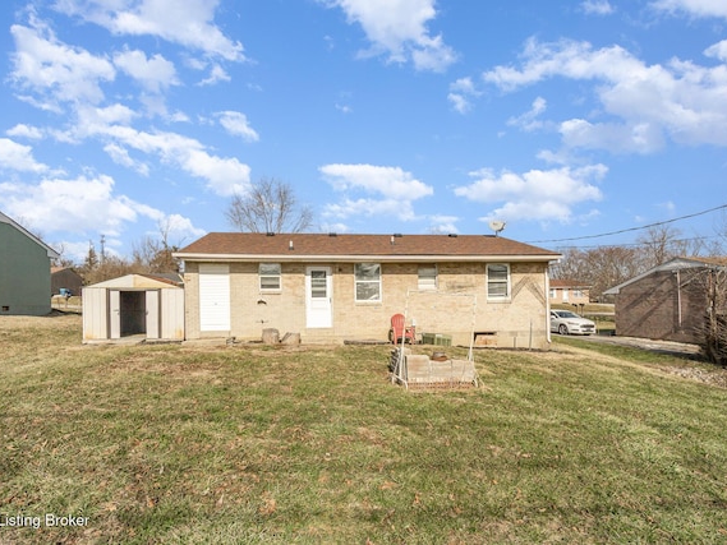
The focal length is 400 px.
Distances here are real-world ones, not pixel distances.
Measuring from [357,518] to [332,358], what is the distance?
6625mm

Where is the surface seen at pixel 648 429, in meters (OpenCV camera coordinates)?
(4.48, 2.48, 6.49)

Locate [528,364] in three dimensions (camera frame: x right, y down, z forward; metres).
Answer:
(4.36, 2.44, 10.84)

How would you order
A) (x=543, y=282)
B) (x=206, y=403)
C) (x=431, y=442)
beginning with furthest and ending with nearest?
1. (x=543, y=282)
2. (x=206, y=403)
3. (x=431, y=442)

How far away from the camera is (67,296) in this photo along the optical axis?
36.9 m

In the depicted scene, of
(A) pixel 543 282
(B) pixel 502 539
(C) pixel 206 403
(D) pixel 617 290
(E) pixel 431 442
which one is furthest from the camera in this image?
(D) pixel 617 290

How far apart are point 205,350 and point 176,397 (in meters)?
4.48

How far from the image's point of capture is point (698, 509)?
4.27m

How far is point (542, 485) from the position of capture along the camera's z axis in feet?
14.7

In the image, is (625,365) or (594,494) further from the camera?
(625,365)

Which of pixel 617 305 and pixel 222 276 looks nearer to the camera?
pixel 222 276

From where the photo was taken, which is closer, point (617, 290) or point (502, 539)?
point (502, 539)

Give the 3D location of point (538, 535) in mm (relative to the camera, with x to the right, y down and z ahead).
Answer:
(1559, 2351, 3649)

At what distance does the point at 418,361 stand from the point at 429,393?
2.03 feet

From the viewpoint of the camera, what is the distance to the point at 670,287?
897 inches

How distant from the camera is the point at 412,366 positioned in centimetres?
779

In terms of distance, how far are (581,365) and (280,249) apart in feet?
32.6

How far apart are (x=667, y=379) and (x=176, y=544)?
12065 mm

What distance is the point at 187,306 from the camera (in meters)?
12.9

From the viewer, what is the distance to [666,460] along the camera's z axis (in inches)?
214

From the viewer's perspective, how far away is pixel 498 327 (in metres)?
14.6

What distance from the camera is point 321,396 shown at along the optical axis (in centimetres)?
710

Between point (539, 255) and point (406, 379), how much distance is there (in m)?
8.90
